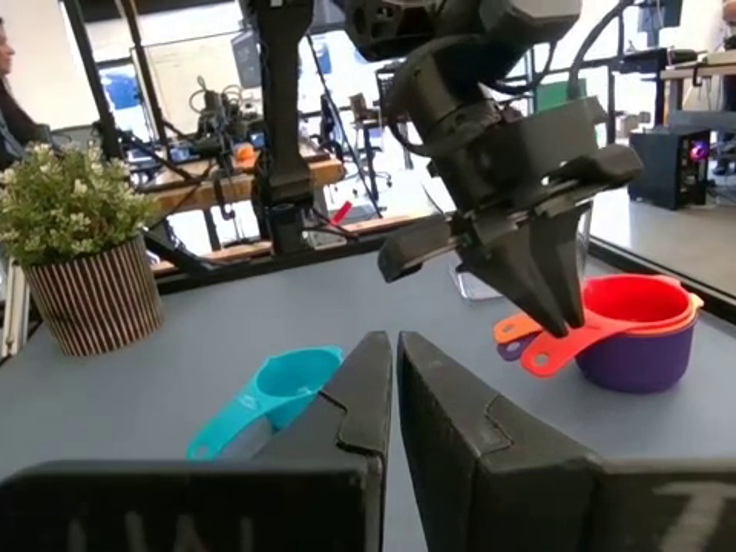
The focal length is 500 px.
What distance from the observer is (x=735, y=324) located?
0.446 metres

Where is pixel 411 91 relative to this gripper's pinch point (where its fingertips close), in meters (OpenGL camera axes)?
(0.019, 0.134, -0.203)

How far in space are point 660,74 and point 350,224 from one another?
336.9cm

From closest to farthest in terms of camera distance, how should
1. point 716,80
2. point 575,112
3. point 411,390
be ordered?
point 411,390 < point 575,112 < point 716,80

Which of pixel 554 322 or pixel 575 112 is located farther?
pixel 554 322

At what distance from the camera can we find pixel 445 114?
0.995 ft

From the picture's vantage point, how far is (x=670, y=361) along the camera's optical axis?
356 millimetres

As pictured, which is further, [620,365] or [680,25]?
[680,25]

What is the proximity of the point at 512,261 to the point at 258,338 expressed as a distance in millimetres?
345

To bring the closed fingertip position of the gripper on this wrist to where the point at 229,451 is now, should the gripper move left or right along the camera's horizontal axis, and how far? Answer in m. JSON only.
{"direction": "left", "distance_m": 0.113}

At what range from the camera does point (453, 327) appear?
51.3 cm

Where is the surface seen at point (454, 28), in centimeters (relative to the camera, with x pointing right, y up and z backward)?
(4.9, 14.0, -28.5)

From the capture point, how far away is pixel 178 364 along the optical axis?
0.530 m

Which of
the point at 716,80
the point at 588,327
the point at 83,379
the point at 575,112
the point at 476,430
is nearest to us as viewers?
the point at 476,430

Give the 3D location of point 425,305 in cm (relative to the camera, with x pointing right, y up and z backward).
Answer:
(6.4, -3.4, -56.9)

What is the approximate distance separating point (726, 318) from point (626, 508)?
51.5 cm

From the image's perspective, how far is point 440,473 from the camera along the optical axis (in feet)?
0.245

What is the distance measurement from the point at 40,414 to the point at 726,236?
2.999 m

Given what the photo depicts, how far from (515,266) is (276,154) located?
0.471m

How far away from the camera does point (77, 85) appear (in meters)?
3.461

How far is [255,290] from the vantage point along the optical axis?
703 millimetres

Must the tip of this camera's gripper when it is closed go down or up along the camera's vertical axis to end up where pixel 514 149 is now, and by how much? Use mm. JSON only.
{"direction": "up", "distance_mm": 87}

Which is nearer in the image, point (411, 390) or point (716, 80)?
point (411, 390)

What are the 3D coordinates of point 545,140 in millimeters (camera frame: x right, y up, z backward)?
(92, 71, -264)

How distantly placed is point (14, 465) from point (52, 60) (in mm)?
3883

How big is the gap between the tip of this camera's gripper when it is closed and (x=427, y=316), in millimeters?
439

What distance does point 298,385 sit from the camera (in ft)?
1.270
